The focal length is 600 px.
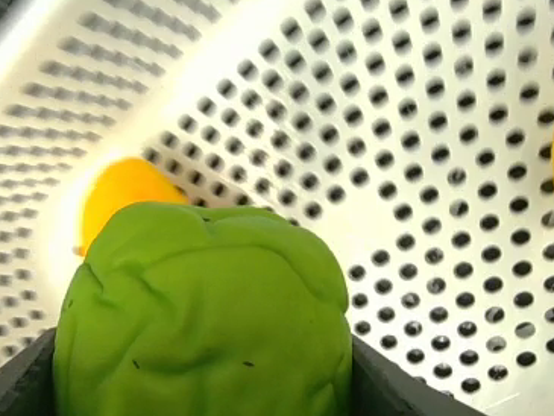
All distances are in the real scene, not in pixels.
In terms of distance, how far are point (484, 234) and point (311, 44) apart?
0.330ft

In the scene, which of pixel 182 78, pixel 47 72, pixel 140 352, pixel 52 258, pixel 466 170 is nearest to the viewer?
pixel 140 352

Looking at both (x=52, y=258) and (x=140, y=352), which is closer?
(x=140, y=352)

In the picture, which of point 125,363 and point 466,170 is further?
point 466,170

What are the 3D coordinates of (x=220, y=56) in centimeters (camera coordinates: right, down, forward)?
(-2.4, -6.3, 25.7)

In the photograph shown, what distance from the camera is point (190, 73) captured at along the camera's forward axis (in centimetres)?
26.0

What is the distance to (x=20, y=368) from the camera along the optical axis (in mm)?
109

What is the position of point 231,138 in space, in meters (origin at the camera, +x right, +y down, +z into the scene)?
(-0.020, -0.030, 0.263)

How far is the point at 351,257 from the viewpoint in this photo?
254 mm

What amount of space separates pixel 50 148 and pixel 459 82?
168 mm

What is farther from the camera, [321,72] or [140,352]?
[321,72]

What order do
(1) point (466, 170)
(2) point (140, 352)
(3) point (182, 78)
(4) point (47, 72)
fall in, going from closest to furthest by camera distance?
1. (2) point (140, 352)
2. (4) point (47, 72)
3. (1) point (466, 170)
4. (3) point (182, 78)

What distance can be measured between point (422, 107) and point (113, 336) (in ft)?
0.560

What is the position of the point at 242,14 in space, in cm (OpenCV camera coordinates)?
(-1.5, -7.8, 24.8)

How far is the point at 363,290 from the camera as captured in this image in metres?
0.254

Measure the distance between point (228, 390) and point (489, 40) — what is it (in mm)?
179

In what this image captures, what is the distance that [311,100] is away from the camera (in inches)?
9.84

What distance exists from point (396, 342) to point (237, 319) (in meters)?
0.166

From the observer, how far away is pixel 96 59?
0.730ft

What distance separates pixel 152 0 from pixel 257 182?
86mm

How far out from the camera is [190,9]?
0.232 metres

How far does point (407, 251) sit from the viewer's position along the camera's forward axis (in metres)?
0.247

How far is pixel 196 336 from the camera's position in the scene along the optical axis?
0.100m
